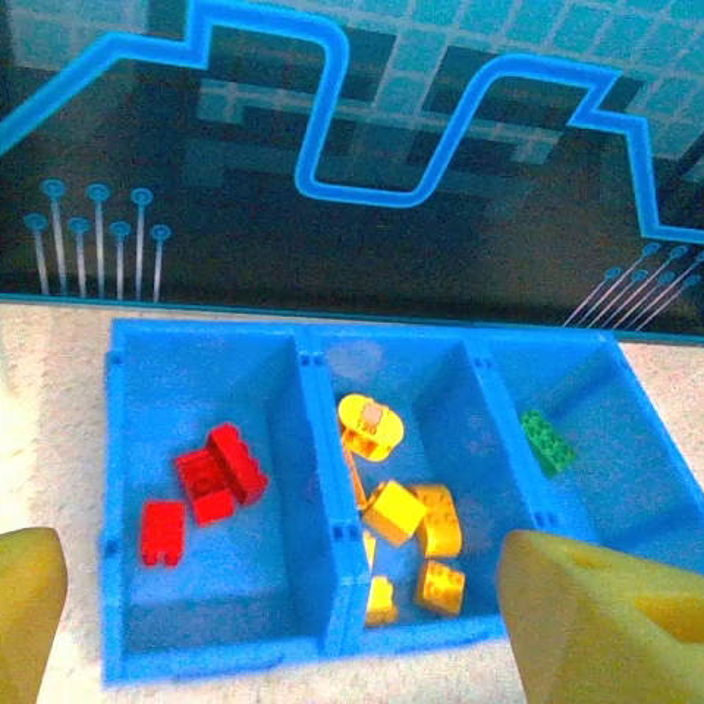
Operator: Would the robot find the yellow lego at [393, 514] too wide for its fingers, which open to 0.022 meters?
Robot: yes
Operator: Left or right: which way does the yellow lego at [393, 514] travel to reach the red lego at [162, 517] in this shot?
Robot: left
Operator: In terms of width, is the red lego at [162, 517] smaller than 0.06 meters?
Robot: yes
